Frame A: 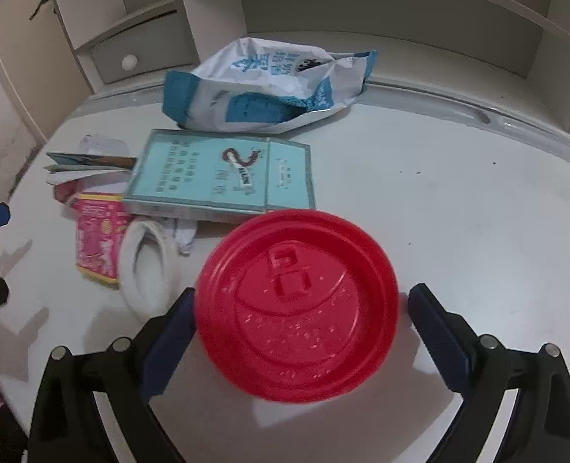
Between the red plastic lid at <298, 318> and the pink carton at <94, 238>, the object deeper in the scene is the pink carton.
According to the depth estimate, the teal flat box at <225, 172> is 12.9 cm from the camera.
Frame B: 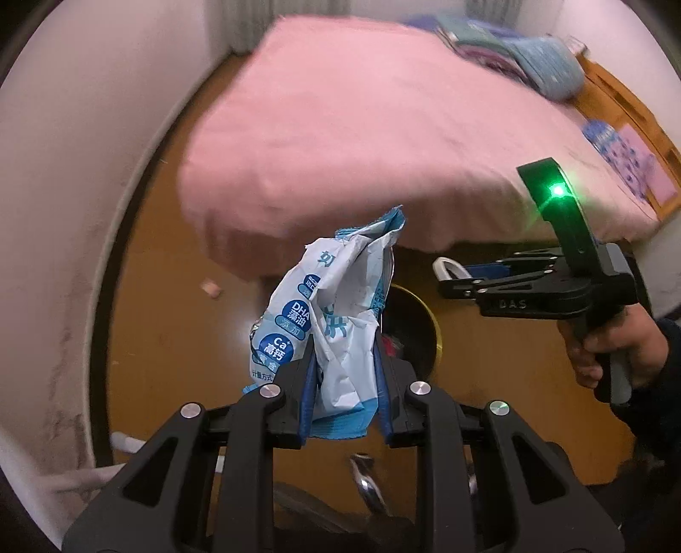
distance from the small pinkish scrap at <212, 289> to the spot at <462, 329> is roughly 78.7 cm
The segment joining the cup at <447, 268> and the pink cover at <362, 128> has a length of 38.7 cm.
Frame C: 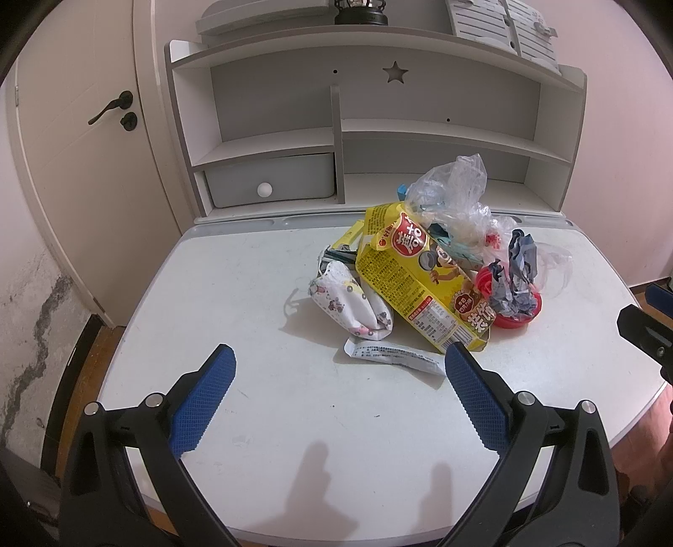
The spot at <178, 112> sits 29.0 cm from the camera.
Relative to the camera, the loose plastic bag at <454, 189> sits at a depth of 21.4 cm.
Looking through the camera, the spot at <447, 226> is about 23.8 cm away.
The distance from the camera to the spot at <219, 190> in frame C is 41.1 cm.
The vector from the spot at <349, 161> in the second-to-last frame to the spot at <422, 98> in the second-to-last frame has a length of 45.5 cm.
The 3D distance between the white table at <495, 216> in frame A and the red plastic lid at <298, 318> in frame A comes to 13.4 cm.
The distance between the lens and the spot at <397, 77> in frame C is 38.0 cm.
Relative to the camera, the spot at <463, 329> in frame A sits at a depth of 7.0 cm.
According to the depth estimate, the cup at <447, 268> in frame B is 24.6 cm from the camera.
